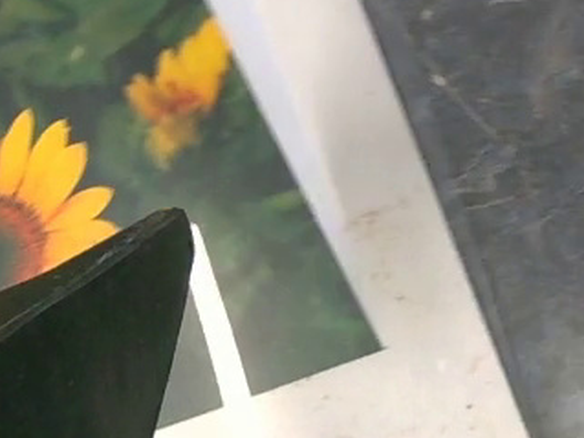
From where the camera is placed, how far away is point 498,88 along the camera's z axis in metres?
0.186

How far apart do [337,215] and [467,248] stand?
0.111 feet

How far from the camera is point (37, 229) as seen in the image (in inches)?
8.86

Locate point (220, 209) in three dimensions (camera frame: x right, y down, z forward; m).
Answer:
(-0.017, -0.003, 0.210)

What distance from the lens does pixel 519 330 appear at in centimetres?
19.4

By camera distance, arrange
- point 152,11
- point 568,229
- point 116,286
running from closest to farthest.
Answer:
point 116,286
point 568,229
point 152,11

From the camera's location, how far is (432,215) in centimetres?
19.5

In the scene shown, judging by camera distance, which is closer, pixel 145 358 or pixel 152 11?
pixel 145 358

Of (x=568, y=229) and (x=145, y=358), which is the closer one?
(x=145, y=358)

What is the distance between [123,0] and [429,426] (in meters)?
0.134

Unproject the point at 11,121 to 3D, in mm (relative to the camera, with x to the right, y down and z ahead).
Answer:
(-73, -26, 222)

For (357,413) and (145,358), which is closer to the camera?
(145,358)

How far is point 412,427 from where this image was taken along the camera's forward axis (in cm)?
20.5

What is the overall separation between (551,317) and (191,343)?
0.306ft

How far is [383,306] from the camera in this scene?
20.2cm

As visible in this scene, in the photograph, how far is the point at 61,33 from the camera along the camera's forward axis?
0.706 ft

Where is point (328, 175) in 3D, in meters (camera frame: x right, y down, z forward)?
(0.010, -0.011, 0.201)

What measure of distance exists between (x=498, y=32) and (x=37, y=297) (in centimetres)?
12.6

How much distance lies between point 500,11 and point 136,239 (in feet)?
0.346

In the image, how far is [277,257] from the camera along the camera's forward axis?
0.208 metres

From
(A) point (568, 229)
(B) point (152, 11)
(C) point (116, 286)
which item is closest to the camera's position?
(C) point (116, 286)

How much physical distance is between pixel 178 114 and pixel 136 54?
19 mm

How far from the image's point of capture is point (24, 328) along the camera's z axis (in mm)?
96
